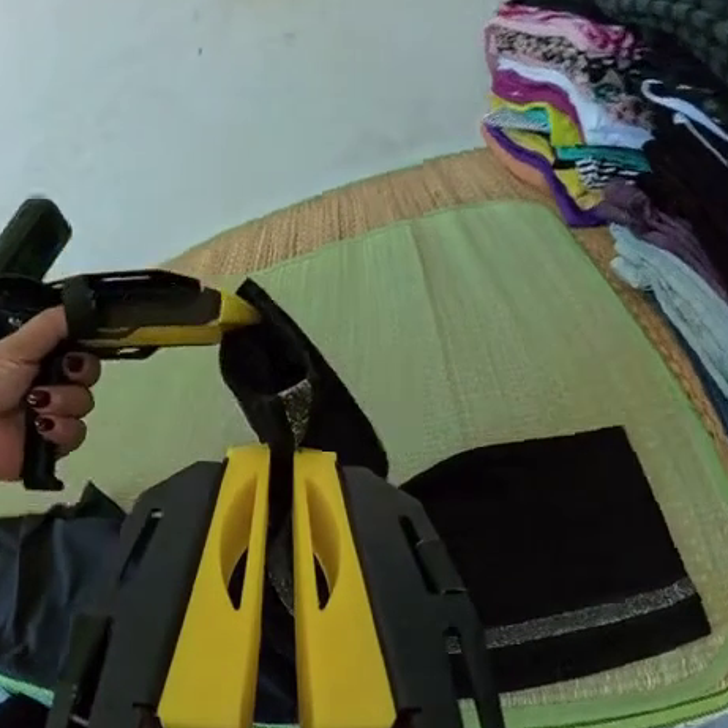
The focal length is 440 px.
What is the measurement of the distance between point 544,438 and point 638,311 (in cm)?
22.1

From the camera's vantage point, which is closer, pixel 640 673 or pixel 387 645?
pixel 387 645

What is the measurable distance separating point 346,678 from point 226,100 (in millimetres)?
1057

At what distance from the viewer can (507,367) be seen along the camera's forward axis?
1.547ft

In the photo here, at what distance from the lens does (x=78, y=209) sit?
0.980 metres

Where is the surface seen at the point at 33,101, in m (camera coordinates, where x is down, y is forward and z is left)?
(-0.676, 0.785, 0.716)

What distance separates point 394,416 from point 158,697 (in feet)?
1.394

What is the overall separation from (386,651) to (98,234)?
1258 millimetres

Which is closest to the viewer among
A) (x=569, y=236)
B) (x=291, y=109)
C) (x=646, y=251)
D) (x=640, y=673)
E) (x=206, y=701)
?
(x=206, y=701)

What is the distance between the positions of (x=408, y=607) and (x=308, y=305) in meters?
0.633

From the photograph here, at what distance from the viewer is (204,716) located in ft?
0.153

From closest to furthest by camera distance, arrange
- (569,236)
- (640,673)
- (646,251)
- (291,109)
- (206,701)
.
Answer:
(206,701)
(640,673)
(646,251)
(569,236)
(291,109)

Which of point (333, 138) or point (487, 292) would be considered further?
point (333, 138)

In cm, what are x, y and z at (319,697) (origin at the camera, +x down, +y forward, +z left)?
(4.9, 5.4, 0.5)

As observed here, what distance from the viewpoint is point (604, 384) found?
41.8cm

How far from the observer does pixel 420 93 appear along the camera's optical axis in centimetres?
88.0

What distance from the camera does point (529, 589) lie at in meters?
0.295

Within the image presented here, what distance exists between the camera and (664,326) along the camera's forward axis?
452mm

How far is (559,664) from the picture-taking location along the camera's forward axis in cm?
24.9

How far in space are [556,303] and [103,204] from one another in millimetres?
1039

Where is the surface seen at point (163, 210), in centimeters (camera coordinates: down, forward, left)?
(-39.9, 101.4, 47.4)

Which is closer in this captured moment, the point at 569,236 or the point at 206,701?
the point at 206,701

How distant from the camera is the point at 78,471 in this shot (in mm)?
581
